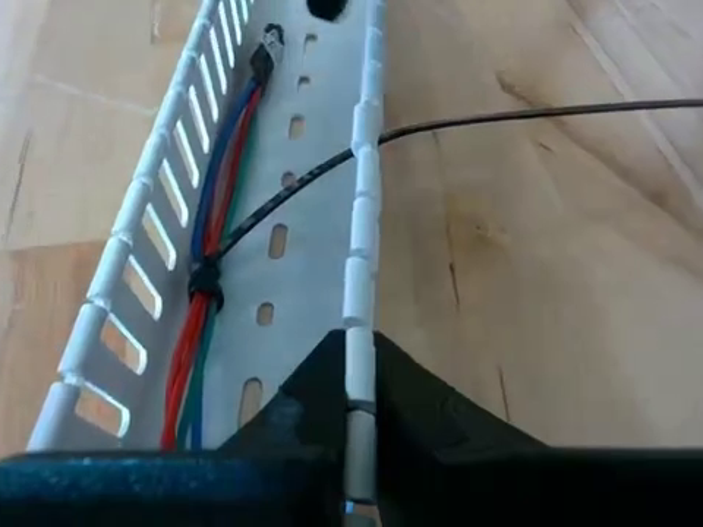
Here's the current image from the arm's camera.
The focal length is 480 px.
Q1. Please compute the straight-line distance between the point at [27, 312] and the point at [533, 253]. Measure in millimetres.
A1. 149

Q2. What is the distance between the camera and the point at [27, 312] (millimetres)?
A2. 125

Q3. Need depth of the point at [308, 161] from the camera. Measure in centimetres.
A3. 16

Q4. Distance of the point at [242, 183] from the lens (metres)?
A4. 0.15

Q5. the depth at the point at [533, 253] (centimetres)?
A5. 15

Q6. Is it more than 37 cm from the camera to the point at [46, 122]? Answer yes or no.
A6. No

